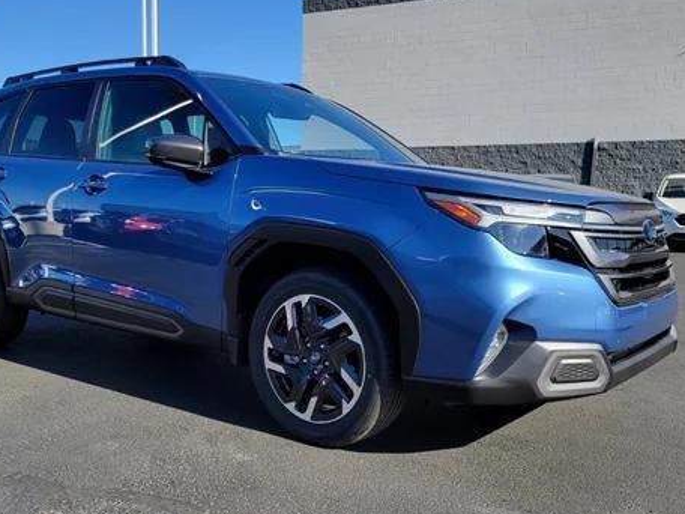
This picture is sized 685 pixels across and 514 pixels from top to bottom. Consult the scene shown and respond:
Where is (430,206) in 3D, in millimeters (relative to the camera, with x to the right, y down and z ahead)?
(359, -207, 3189)

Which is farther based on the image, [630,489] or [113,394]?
[113,394]

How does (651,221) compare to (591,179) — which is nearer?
(651,221)

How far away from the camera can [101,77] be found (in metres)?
4.74

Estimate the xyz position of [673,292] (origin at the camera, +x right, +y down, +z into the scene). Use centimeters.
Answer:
(162, 17, 390)

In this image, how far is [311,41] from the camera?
23042mm

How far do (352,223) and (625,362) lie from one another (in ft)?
4.26

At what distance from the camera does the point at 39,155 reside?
4.92 meters

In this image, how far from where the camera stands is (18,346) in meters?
5.67

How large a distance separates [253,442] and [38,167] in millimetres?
2404

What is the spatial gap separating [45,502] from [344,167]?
187 cm

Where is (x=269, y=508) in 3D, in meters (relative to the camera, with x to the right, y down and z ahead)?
(-0.28, 0.96, 2.95)

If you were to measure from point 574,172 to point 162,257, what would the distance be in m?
17.6

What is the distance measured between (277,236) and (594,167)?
1759cm

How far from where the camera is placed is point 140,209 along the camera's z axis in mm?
4091

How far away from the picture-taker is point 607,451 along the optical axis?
3.69 meters

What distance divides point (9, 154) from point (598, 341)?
3984mm

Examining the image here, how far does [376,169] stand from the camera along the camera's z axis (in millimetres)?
3422

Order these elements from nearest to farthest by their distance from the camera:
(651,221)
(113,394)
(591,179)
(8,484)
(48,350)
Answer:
(8,484)
(651,221)
(113,394)
(48,350)
(591,179)

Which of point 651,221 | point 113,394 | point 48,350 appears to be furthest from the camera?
point 48,350

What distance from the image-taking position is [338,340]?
3.46 m

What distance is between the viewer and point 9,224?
4914mm
